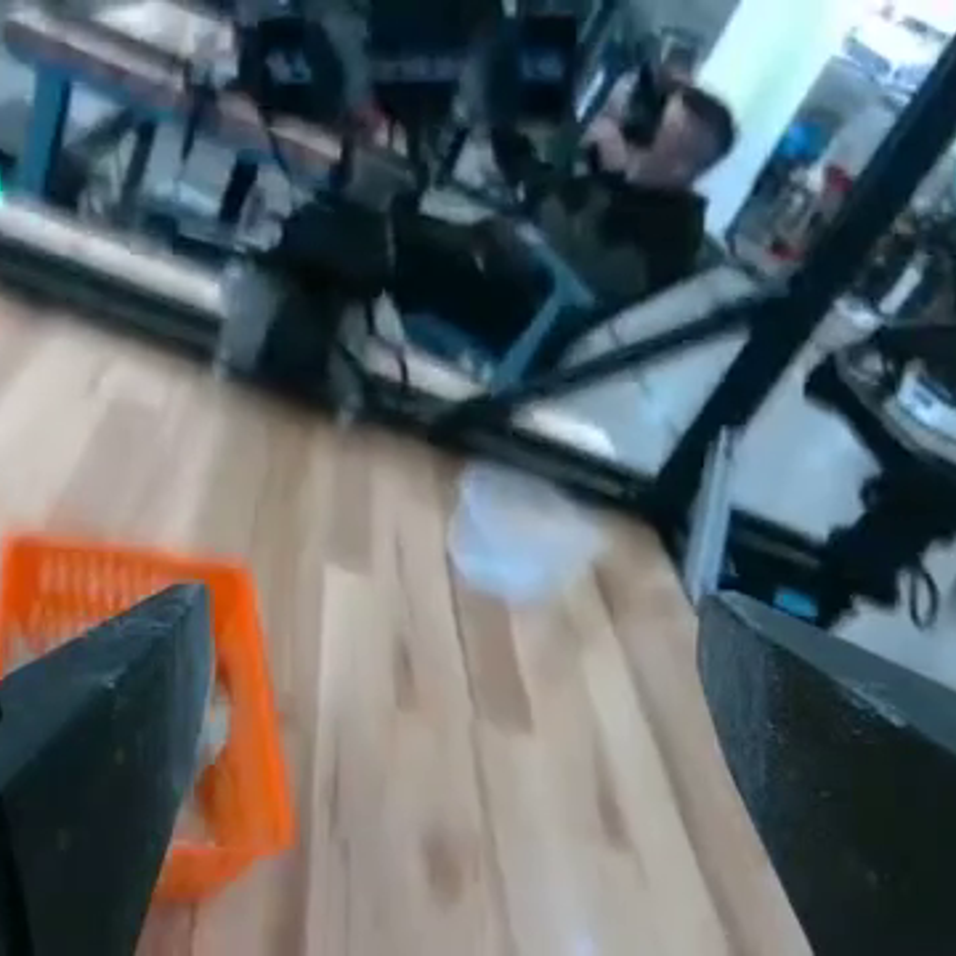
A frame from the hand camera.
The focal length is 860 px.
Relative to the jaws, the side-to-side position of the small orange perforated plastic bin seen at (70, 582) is 15.8 centimetres left.
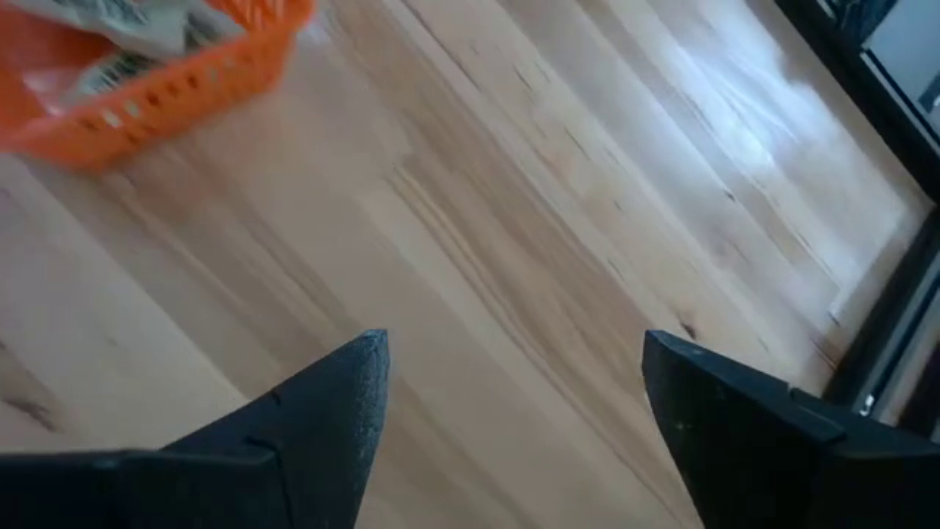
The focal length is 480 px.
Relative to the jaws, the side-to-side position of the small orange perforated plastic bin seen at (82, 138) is 14.3 centimetres left.
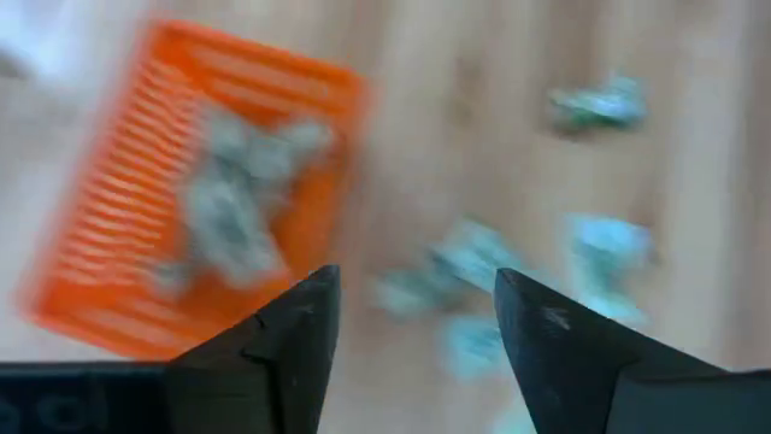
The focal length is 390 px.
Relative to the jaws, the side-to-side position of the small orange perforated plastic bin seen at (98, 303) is 15.5 centimetres left.
